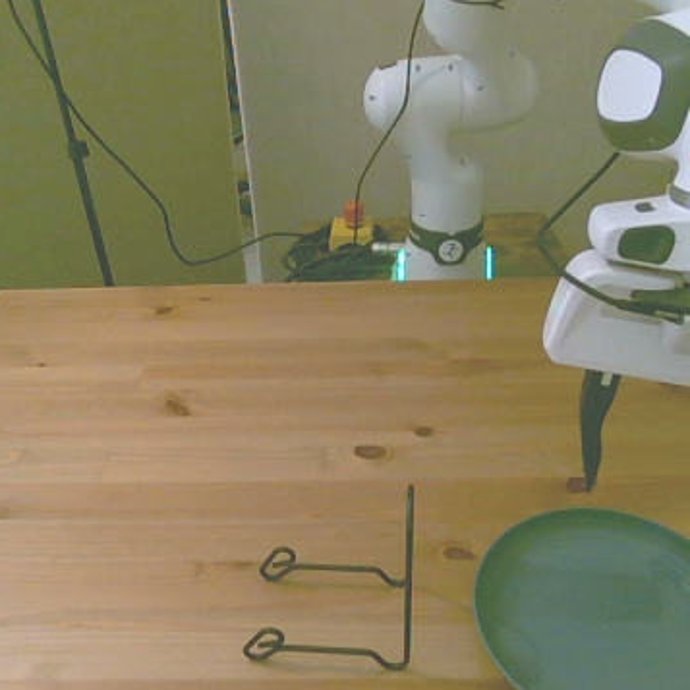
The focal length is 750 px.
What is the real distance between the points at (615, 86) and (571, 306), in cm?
15.1
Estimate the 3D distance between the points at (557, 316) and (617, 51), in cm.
18.0
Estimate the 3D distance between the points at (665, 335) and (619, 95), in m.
0.160
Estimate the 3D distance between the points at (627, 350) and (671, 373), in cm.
3.3
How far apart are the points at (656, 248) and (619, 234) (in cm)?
2.3
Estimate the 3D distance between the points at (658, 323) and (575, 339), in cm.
5.2
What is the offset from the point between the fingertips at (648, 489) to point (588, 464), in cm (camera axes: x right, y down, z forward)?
-4.7, -2.0, -1.0
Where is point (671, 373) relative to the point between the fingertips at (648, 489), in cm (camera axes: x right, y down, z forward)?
-0.7, -8.7, -5.4
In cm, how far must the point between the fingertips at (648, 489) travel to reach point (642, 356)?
11.5
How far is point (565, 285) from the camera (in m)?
0.482
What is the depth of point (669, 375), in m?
0.492
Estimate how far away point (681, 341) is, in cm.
48.2
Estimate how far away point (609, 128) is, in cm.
50.3
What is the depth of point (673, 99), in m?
0.452
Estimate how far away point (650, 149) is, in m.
0.483
